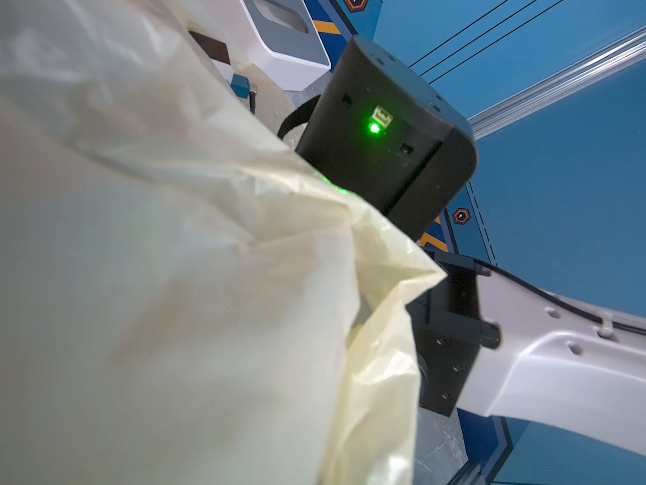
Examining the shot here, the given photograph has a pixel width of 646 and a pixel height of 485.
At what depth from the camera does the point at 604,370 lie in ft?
0.372

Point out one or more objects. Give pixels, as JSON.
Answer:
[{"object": "bag", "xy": [158, 270]}]

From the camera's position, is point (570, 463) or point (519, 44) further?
point (519, 44)

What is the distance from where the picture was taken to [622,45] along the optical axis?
60.1cm

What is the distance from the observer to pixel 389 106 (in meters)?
0.102

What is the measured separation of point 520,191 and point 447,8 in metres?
0.425

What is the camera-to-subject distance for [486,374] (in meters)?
0.124

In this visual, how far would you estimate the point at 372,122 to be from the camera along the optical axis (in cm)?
10.7

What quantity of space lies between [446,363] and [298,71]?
1.259 ft

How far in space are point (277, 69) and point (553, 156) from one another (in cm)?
68.7

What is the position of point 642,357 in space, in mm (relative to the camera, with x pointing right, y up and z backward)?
(135, -45, -118)

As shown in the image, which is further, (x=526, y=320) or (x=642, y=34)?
(x=642, y=34)

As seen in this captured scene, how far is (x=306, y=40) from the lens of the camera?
402 mm

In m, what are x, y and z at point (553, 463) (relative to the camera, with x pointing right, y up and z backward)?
(0.440, -0.391, -0.548)

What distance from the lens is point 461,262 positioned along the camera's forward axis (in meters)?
0.158

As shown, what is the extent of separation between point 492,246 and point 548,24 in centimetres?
45.6

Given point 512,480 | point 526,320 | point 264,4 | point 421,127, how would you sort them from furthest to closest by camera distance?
1. point 512,480
2. point 264,4
3. point 526,320
4. point 421,127

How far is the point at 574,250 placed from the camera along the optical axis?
60.3 cm
